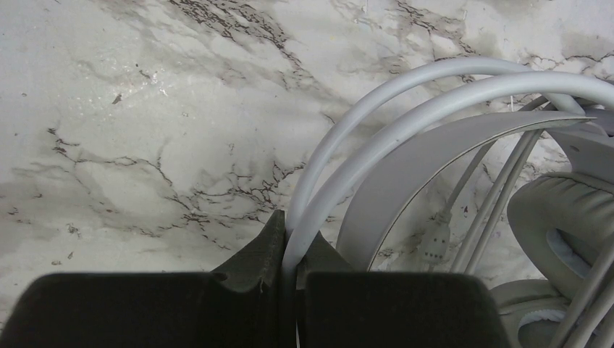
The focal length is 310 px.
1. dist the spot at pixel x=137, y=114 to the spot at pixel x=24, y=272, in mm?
104mm
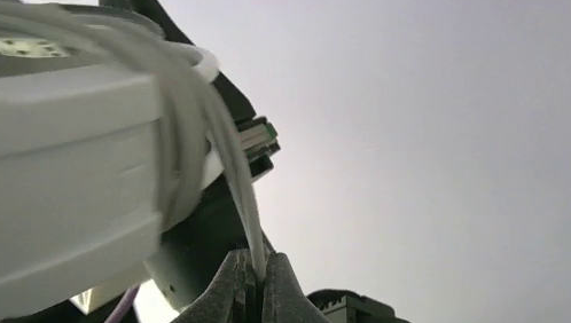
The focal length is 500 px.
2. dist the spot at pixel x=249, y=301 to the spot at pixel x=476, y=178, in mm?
597mm
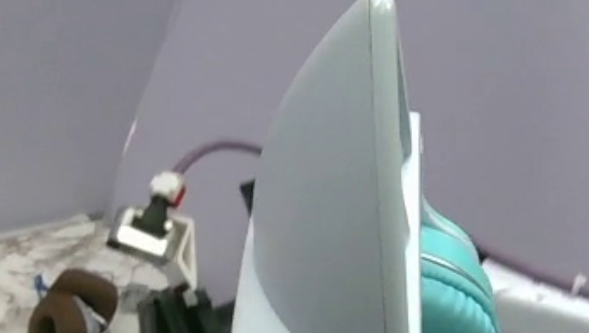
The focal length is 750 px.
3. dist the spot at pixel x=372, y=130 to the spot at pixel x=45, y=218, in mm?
991mm
